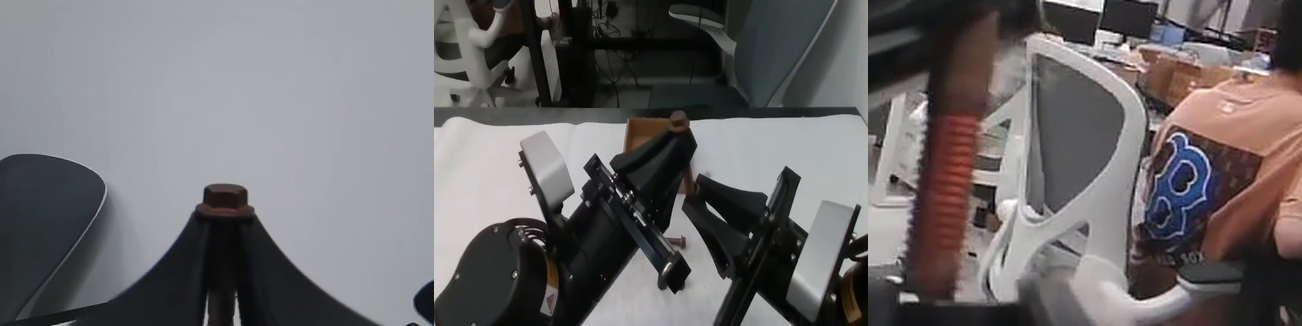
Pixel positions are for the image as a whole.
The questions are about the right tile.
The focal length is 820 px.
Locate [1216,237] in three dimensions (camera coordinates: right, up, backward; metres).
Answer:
(0.240, -0.138, -1.605)

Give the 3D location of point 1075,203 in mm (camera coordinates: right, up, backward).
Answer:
(-19, -80, -1667)

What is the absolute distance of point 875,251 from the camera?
323.2 centimetres

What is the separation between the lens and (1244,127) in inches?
64.35

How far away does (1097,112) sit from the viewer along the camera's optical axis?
1.609 m

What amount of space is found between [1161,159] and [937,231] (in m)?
1.652

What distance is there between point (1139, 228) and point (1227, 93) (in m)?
0.332

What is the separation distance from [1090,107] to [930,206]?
1.528 m

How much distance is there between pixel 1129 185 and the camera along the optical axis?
156.8 cm

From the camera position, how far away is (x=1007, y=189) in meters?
2.916

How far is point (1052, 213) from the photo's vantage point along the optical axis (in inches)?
72.17

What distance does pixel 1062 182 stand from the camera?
1.792 meters

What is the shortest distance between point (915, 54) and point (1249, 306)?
4.735 feet

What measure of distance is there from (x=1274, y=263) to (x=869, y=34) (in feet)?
4.626

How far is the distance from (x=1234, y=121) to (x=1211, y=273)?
0.977 feet

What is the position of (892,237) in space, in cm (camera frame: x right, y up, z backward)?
(-81.1, -32.1, -342.9)

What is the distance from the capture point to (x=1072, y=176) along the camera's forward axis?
1.737 meters

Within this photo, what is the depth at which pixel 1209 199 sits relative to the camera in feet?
5.392
